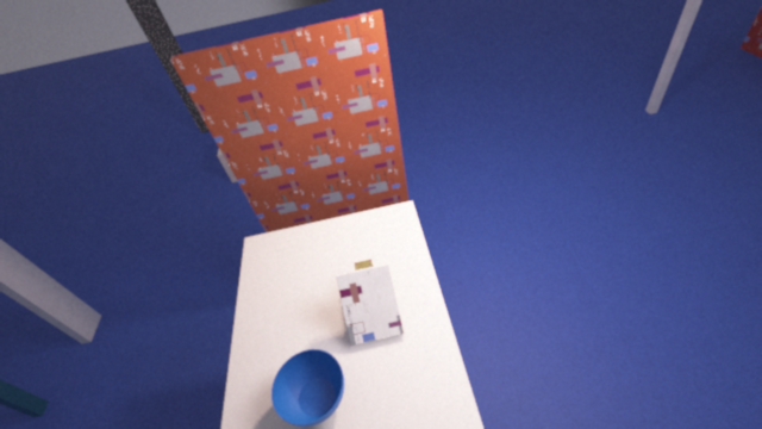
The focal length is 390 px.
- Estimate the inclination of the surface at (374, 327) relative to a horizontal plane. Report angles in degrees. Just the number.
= 43
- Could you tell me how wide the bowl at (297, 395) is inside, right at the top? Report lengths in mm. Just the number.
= 140
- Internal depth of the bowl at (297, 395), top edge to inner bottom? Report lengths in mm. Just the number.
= 66
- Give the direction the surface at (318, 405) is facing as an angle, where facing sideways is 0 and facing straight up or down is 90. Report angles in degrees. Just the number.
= 90
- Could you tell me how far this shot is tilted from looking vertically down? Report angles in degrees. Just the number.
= 45
